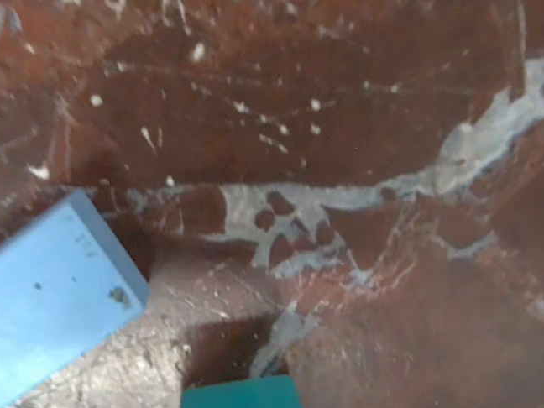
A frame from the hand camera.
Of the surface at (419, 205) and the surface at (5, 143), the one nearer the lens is the surface at (5, 143).
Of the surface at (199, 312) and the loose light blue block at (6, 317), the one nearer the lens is the loose light blue block at (6, 317).
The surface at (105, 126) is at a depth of 131 millimeters.
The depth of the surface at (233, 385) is 147 millimeters.
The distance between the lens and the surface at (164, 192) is 137 millimeters.
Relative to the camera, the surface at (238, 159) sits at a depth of 138 millimeters.
